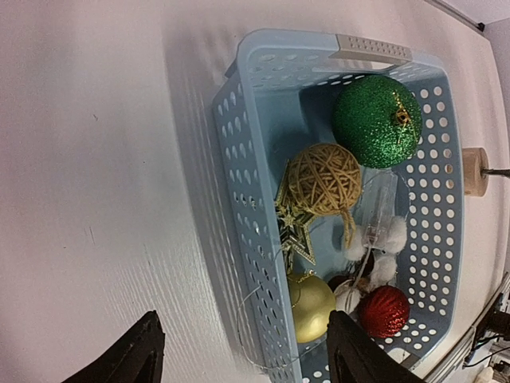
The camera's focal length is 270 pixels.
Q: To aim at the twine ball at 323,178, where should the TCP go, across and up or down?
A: 5.2 centimetres to the right, 1.5 centimetres up.
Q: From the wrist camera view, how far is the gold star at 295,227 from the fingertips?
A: 13.4 centimetres.
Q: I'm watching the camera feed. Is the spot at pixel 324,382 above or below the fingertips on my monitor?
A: Below.
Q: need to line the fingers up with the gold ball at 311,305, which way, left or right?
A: Right.
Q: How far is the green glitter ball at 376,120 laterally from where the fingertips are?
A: 9.1 centimetres to the right.
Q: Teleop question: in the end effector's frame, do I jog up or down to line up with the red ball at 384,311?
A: Down.
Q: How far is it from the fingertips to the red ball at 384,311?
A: 20.2 centimetres.
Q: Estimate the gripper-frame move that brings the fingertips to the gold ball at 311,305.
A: 4.7 centimetres to the right, 6.9 centimetres down, 6.7 centimetres forward.
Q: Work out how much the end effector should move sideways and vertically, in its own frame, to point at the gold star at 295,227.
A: 3.9 centimetres to the right, 3.7 centimetres down.
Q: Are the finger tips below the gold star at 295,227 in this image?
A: Yes.
